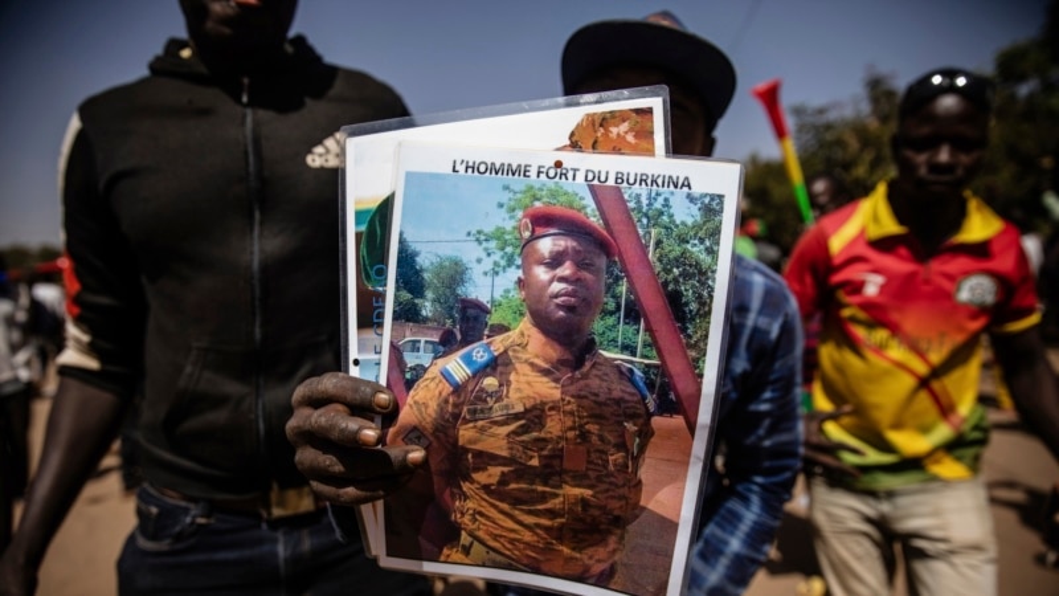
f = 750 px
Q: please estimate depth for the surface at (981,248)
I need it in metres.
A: 1.544 metres
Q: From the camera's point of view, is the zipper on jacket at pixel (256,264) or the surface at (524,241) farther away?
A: The zipper on jacket at pixel (256,264)
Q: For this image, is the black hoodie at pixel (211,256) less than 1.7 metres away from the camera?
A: Yes
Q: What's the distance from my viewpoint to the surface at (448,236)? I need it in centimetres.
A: 71.4 centimetres
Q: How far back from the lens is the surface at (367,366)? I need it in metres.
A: 0.735 metres
